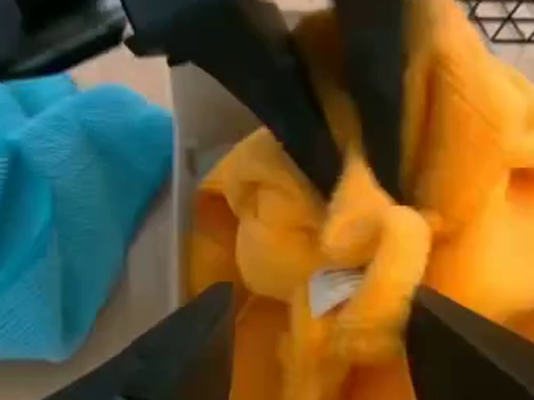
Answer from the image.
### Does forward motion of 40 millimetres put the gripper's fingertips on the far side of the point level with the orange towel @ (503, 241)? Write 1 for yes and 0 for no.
1

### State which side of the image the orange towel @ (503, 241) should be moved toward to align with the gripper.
left

